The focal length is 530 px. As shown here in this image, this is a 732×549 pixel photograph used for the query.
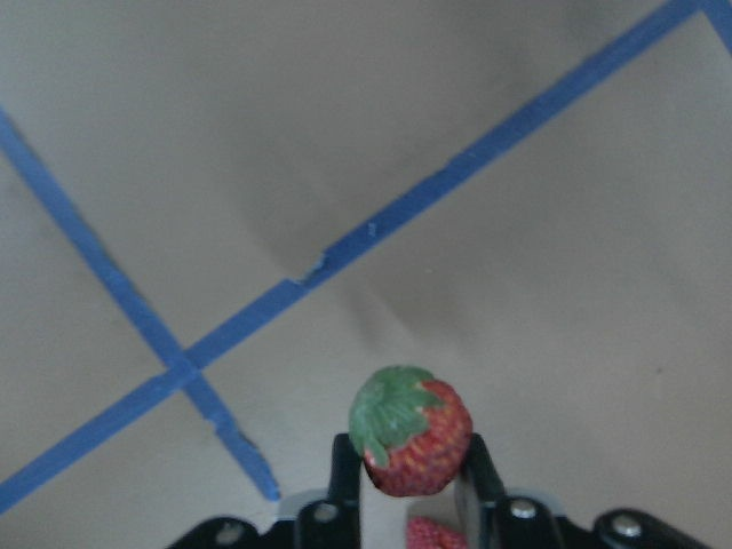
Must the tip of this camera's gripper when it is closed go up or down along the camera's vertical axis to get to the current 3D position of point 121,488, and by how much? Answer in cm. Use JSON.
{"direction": "down", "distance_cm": 2.5}

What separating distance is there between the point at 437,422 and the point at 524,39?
0.143 metres

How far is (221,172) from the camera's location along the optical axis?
0.644 feet

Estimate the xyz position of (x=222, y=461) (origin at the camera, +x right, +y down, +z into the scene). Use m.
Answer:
(-0.056, 0.072, 0.206)

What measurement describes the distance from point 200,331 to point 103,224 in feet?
0.175

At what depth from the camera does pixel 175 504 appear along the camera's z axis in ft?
0.679

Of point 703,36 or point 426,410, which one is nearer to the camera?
point 426,410

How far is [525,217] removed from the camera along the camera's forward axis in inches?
7.88

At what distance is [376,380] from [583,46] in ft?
0.473

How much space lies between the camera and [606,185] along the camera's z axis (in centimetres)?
20.0

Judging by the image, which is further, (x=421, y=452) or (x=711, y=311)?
(x=711, y=311)

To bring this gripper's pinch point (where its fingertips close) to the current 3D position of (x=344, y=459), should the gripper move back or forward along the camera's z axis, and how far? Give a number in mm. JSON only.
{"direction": "back", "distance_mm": 19}

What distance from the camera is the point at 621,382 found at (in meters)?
0.206

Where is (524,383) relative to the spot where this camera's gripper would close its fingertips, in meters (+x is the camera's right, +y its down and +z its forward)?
(0.048, -0.016, 0.045)

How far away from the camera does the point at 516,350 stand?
204 mm

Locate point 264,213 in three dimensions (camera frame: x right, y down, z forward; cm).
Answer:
(-3.8, -2.3, 19.8)

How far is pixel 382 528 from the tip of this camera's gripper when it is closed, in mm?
65

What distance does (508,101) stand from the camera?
7.73 inches

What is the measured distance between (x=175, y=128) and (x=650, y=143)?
176mm

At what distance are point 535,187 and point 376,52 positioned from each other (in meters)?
0.077

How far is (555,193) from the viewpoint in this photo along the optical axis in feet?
0.655

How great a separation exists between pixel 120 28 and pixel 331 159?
8.9cm

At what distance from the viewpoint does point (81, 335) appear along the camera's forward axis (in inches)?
7.90

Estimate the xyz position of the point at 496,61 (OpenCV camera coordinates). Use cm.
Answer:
(4.7, -7.9, 19.5)
